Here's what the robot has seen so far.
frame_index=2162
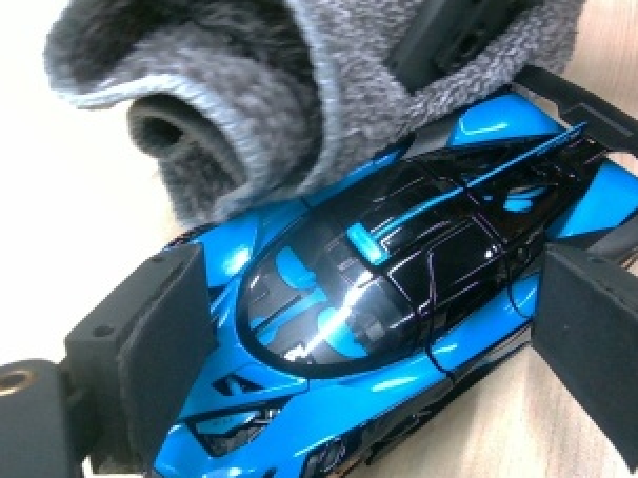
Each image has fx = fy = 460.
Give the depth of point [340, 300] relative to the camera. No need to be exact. Roughly 99 mm
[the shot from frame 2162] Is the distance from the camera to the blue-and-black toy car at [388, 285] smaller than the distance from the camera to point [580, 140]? Yes
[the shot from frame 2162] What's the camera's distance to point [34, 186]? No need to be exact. Roughly 158 mm
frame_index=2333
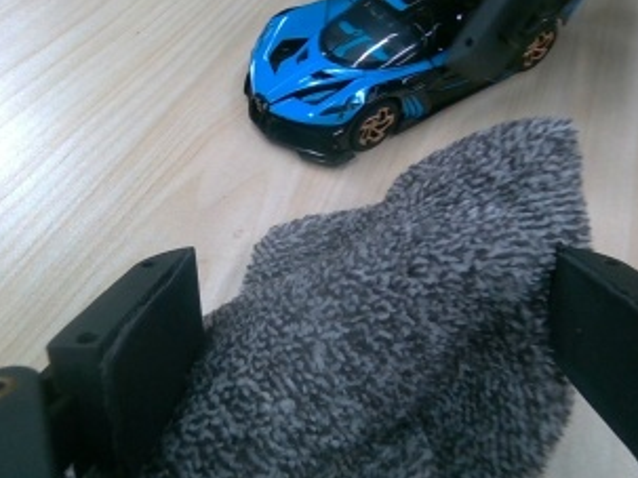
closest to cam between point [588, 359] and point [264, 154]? Point [588, 359]
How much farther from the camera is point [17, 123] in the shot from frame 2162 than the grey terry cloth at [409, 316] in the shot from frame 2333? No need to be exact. 89 mm
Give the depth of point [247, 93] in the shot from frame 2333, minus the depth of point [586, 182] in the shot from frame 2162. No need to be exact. 65 mm
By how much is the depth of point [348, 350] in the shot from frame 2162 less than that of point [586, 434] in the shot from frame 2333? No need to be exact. 28 mm
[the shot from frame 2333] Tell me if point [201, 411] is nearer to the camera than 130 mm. Yes
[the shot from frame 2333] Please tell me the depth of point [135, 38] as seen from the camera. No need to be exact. Roughly 220 mm
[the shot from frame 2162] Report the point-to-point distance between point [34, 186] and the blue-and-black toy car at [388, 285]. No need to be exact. Roughly 131 mm
